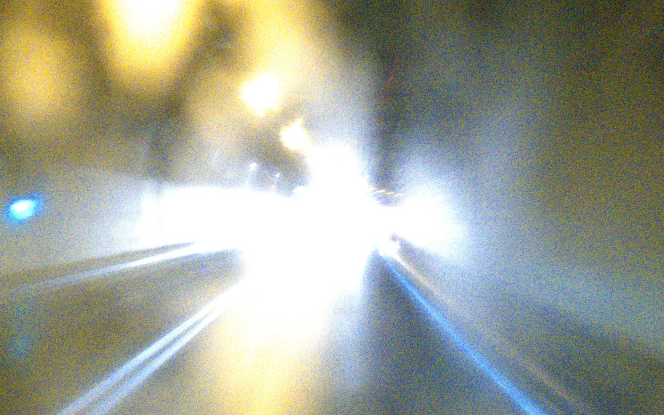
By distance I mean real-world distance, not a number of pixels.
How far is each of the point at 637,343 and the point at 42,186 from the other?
13.8m

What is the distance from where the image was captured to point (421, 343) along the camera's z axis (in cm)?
777

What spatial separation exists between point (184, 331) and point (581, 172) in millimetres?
5684

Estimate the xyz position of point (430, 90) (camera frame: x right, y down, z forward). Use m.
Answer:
(2.76, -3.14, 18.11)

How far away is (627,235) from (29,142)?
12965 mm

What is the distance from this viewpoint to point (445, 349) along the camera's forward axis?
7.31 meters

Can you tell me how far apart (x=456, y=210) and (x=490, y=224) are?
14.5 ft

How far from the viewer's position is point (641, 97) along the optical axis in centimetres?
693

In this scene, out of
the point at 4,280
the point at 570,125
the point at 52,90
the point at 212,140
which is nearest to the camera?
the point at 570,125

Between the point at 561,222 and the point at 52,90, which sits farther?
the point at 52,90

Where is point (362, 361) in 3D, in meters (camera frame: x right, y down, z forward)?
(0.33, 1.56, 6.82)

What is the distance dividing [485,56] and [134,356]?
8.87 meters

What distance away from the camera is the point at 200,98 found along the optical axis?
20487 mm

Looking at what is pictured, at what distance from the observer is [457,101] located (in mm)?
16019

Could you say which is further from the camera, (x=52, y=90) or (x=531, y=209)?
(x=52, y=90)

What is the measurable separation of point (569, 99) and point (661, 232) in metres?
2.96

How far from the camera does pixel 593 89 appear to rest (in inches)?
323

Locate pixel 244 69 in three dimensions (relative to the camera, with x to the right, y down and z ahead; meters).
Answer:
(-2.25, -3.39, 16.63)

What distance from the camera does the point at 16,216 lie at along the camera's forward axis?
47.1 ft

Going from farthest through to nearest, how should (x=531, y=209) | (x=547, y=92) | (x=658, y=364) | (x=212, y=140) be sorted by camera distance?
(x=212, y=140), (x=531, y=209), (x=547, y=92), (x=658, y=364)

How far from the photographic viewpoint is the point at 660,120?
6534 millimetres

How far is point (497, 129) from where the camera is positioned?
43.2ft

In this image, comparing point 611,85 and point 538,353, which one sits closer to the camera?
point 538,353
